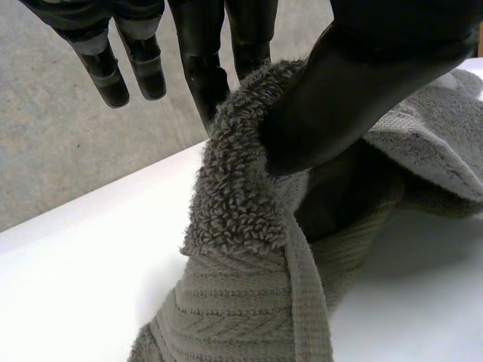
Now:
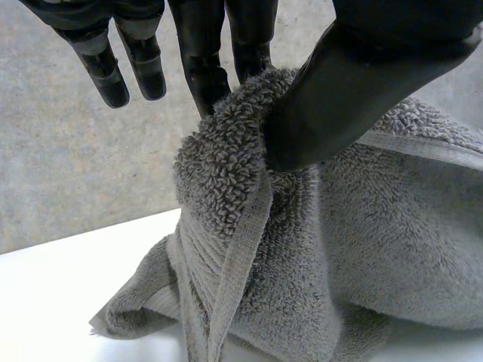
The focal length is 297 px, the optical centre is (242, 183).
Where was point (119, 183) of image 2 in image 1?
[64, 157]
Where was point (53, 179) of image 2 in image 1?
out of view
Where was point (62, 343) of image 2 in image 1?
[20, 329]
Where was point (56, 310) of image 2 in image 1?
[14, 298]
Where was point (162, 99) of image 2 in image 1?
hidden
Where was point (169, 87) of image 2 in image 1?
hidden
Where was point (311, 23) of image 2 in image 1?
out of view
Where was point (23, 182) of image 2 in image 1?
out of view
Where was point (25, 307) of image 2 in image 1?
out of view
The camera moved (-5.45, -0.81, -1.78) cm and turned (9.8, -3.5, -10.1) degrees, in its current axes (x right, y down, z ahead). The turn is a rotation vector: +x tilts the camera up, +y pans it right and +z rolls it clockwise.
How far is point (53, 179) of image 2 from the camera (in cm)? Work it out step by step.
Same point in image 1: out of view, so can't triangulate
Estimated depth ≈ 60.7 cm
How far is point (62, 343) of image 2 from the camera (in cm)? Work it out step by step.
Same point in image 1: (20, 329)
Lens distortion: small
With the camera's turn undone = (20, 329) rotated by (-9.8, 3.5, 10.1) degrees = (1, 345)
Shift in x = 1 - 62 = -61 px
Pixels from centre = 1 - 242 = -241 px
Depth = (focal length × move right - pixels from centre × move ahead) / shift = (297 × (-5.45) - (-241) × (-1.78)) / (-61) = (-1618.65 - 428.98) / (-61) = -2047.63 / (-61) = 33.6 cm
